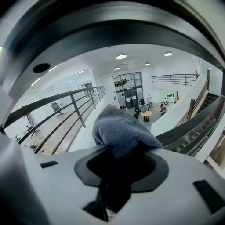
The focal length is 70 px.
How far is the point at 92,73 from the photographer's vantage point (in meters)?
4.17

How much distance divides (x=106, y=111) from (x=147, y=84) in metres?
9.14

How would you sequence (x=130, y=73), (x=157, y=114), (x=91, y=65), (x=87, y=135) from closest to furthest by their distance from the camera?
(x=87, y=135) < (x=91, y=65) < (x=157, y=114) < (x=130, y=73)

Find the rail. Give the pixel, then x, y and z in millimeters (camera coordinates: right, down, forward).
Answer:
[61,97], at (-860, -254, 980)

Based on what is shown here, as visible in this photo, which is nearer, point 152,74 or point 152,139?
point 152,139

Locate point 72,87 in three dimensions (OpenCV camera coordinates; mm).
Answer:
(-3028, -1866, 4522)

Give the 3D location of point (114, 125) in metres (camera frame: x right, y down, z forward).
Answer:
(0.003, 0.020, 0.097)

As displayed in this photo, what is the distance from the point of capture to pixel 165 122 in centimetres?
196.8

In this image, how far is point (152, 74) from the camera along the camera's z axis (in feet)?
21.20

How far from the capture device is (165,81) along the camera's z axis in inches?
197.58

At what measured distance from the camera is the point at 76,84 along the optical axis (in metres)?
4.48

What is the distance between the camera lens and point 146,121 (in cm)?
551.2

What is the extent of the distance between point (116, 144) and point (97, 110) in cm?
268.9

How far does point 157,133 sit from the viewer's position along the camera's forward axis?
2.14 m

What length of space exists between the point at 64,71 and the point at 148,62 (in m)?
7.37

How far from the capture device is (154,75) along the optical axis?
6.15 meters

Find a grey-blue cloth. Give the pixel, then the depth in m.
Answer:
[122, 129], 0.094 m

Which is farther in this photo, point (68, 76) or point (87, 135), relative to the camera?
point (68, 76)

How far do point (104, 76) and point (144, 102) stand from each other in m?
6.19
